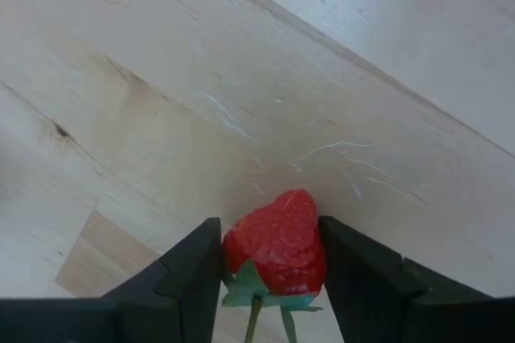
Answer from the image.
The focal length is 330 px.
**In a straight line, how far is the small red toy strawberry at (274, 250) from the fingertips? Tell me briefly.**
Looks like 2.1 centimetres.

